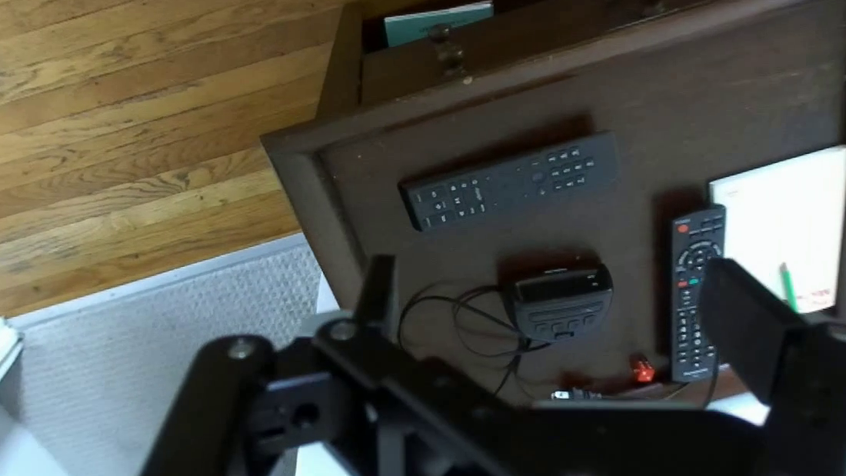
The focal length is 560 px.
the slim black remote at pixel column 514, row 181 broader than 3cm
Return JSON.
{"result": true}
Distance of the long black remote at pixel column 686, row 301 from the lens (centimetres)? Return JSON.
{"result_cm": 54.8}
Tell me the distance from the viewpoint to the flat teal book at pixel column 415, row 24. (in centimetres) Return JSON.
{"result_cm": 83.4}
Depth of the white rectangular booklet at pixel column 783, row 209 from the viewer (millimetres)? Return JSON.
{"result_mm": 528}
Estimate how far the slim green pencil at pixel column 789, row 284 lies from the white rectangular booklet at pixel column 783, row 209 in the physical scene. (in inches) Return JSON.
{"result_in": 3.6}
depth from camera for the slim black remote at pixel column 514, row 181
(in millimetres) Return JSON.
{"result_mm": 463}
